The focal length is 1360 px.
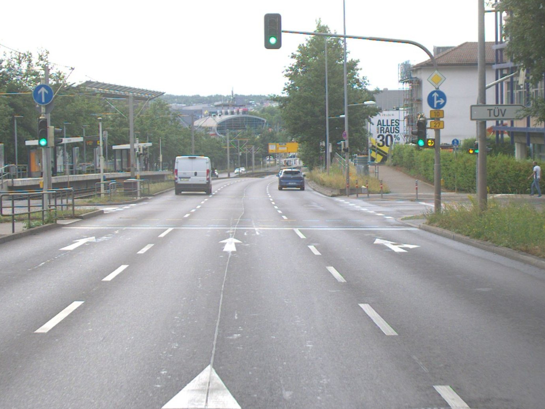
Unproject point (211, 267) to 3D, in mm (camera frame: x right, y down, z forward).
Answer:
(-923, 946, 20411)

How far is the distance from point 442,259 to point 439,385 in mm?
12971

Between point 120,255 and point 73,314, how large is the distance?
8.91 metres

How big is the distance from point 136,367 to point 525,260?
42.6ft

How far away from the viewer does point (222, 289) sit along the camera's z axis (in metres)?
16.8

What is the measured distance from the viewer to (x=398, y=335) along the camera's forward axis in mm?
12426

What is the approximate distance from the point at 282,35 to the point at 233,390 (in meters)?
31.5

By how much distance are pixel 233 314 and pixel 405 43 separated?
27463 mm

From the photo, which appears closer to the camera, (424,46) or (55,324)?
(55,324)

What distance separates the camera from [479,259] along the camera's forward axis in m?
22.5

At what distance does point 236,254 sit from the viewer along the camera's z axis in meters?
23.3

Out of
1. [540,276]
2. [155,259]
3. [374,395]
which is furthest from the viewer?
[155,259]

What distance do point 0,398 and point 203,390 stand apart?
1.38 m

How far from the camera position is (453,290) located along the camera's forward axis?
671 inches

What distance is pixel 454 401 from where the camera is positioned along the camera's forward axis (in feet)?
29.0

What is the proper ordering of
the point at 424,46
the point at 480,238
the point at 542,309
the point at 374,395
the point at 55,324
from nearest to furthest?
the point at 374,395 → the point at 55,324 → the point at 542,309 → the point at 480,238 → the point at 424,46

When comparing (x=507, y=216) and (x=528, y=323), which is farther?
(x=507, y=216)

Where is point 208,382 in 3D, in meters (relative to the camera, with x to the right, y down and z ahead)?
(-0.46, 1.26, 9.67)

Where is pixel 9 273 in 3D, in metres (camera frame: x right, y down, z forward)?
(-3.66, 0.96, 18.84)

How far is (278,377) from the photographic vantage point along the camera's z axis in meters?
10.0

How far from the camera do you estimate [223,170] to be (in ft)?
254

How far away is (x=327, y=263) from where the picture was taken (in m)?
21.5

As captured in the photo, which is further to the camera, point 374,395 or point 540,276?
point 540,276
